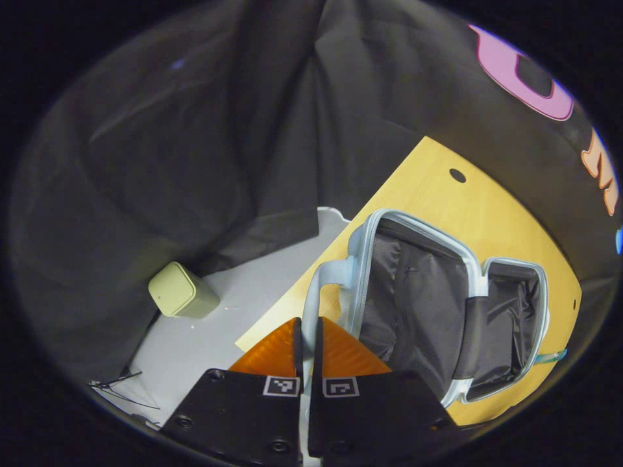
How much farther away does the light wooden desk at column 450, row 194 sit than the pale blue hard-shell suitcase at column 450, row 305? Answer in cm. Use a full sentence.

How much farther the light wooden desk at column 450, row 194 is than the pale blue hard-shell suitcase at column 450, row 305 from the camera: 16.7 cm.

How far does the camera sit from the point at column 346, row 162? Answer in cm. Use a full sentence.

Seen from the camera, the point at column 346, row 162 lies at a depth of 81.3 cm.

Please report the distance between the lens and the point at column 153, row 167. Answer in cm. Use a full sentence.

In camera coordinates, the point at column 153, row 167 has a depth of 33.9 cm.

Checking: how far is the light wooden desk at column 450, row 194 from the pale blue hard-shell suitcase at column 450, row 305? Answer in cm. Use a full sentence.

The 3D distance between the light wooden desk at column 450, row 194 and the pale blue hard-shell suitcase at column 450, row 305 comes to 30.2 cm.

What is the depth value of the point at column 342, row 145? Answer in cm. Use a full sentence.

The z-distance from the camera to the point at column 342, row 145 is 74.3 cm.

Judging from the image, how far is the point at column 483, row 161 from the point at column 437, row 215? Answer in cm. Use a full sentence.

distance from the point at column 483, row 161 to the point at column 437, row 215 is roughly 33.5 cm

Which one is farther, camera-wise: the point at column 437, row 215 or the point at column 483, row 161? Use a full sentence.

In terms of distance to the camera, between the point at column 437, row 215 and the point at column 483, row 161 the larger belongs to the point at column 483, row 161.

